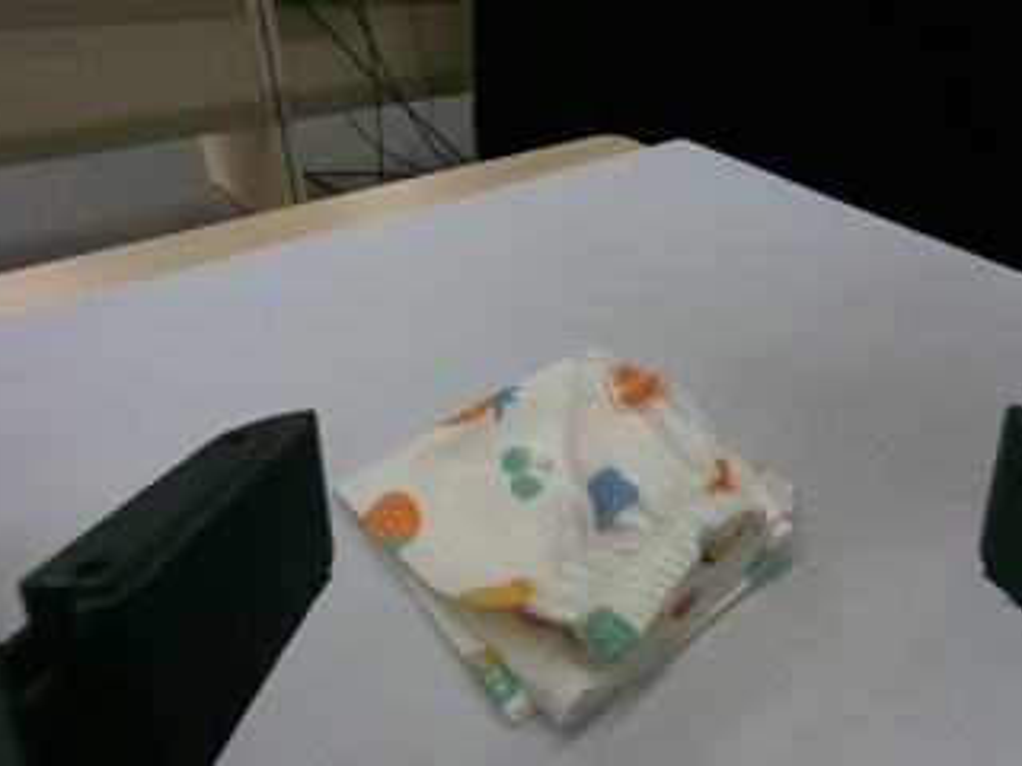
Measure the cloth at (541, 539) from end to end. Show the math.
Physical span ~ 13.9 cm
Edge pixels: (436, 621), (704, 415)
Apparent span = sqrt((704 - 436)**2 + (621 - 415)**2) = 338 px
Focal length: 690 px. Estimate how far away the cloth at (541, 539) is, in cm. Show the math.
Depth = focal length * physical span / apparent span = 690 * 13.9 / 338 = 28.4 cm
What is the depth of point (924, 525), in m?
0.31
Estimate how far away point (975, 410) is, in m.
0.38
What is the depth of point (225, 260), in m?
0.44
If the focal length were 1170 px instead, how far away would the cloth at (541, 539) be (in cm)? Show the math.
Depth = focal length * physical span / apparent span = 1170 * 13.9 / 338 = 48.1 cm
